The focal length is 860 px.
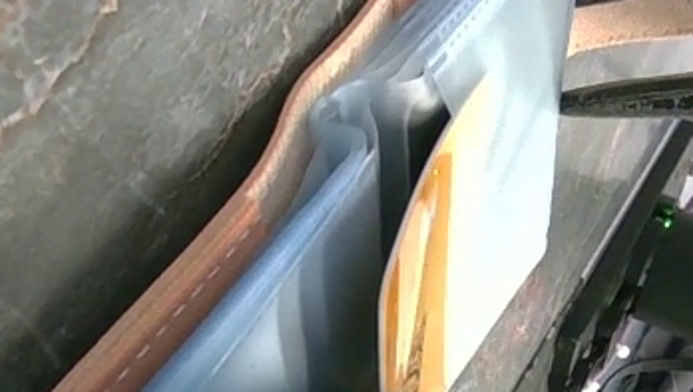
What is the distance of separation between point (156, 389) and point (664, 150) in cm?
41.6

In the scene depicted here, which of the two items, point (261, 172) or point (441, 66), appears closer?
point (261, 172)

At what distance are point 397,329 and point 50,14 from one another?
70mm

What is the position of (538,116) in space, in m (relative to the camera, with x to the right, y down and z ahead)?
(0.038, -0.016, 0.172)

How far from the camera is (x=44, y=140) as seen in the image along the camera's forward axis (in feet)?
0.267

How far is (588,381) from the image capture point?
1.300ft

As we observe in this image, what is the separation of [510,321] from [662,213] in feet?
0.615

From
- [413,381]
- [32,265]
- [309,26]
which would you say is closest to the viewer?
[32,265]

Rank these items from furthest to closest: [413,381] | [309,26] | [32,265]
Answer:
1. [413,381]
2. [309,26]
3. [32,265]

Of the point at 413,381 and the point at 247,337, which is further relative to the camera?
the point at 413,381

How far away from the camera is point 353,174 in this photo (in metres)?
0.110

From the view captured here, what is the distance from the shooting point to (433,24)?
12.6cm

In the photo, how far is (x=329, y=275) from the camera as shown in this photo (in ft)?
0.361

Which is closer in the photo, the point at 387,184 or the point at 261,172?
the point at 261,172

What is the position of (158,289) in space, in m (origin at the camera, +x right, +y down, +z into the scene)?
(-0.019, 0.010, 0.089)

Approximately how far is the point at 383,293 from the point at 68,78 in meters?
0.056

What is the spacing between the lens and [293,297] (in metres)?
0.104

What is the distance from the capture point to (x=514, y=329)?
0.285 m

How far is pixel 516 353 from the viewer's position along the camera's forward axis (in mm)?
305

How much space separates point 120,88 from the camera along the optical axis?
88 mm

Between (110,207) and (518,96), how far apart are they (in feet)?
0.293

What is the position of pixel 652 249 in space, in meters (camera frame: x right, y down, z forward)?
(0.151, 0.026, 0.416)

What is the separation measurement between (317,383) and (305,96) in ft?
0.125
